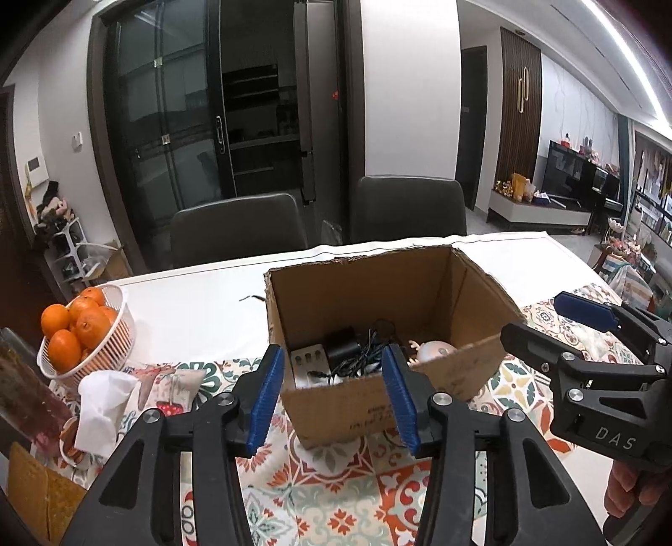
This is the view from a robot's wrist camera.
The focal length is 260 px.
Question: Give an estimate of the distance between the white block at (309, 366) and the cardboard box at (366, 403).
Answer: 0.14 meters.

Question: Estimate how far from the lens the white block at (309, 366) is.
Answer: 0.32 meters.

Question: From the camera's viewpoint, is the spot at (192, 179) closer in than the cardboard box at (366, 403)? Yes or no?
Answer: No.

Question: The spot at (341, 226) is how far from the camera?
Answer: 1.71 meters.

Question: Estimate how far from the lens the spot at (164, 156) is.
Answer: 1.10 meters.

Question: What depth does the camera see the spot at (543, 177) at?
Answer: 2.14 meters.

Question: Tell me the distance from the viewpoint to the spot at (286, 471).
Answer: 0.23 meters.

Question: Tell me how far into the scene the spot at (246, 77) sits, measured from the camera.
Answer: 2.23 meters.

